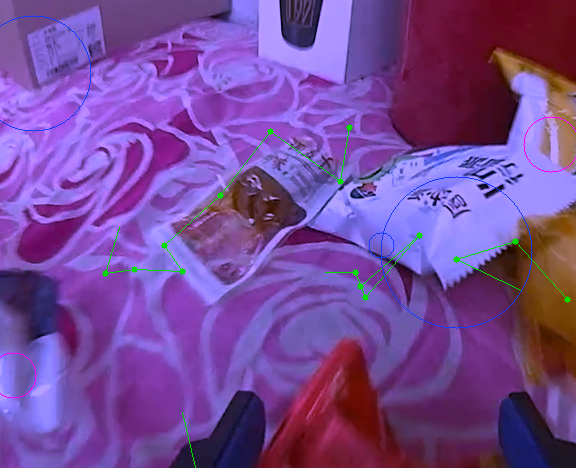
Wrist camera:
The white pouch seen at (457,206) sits 14 cm from the camera.
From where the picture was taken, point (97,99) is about 33 cm away.
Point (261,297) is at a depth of 18 cm.
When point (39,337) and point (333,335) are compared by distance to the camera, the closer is point (39,337).
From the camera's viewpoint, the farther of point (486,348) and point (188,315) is point (188,315).
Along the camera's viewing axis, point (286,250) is 20 cm out.
